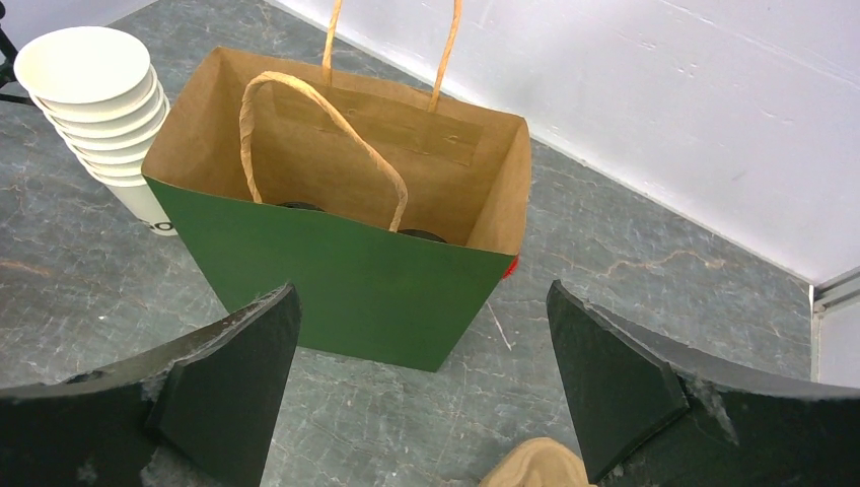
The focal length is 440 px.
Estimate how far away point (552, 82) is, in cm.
63.8
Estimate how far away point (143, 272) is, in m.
0.479
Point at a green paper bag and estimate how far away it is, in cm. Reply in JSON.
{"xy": [396, 288], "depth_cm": 30.3}
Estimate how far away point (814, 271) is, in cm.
62.7
